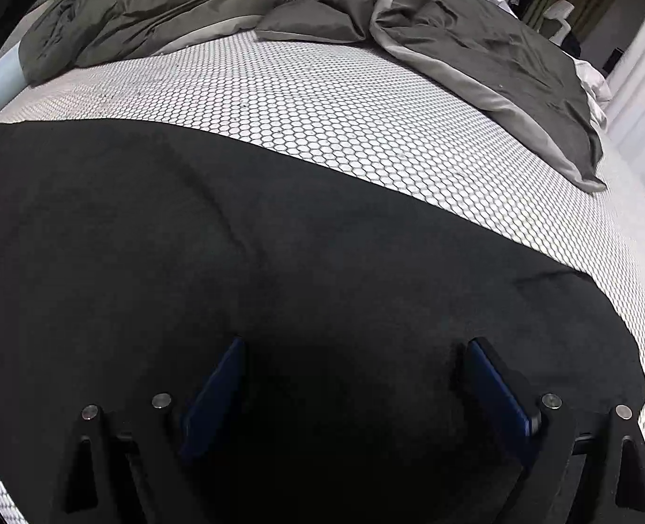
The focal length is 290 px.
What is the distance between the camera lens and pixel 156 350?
0.11 m

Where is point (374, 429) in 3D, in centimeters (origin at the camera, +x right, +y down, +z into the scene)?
(2.0, 6.9, 10.3)

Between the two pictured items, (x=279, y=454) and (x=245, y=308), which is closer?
(x=279, y=454)

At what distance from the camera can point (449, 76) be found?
0.38 metres

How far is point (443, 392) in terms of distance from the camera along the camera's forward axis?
0.11m

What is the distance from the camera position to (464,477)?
0.09 meters

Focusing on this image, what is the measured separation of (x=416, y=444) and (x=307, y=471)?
46 mm

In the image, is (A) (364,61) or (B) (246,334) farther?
(A) (364,61)

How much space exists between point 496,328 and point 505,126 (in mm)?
377

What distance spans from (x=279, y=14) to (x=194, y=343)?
0.65 m

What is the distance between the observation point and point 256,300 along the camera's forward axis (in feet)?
0.44

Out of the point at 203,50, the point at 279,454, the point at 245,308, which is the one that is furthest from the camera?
the point at 203,50

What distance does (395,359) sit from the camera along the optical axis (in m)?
0.12

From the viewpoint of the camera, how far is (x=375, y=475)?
0.298ft

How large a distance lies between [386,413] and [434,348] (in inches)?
1.57

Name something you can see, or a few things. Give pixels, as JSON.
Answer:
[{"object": "pants", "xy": [202, 245]}]

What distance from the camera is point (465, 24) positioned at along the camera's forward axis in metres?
0.47

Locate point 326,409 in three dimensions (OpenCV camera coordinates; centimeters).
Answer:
(0.1, 6.0, 10.8)
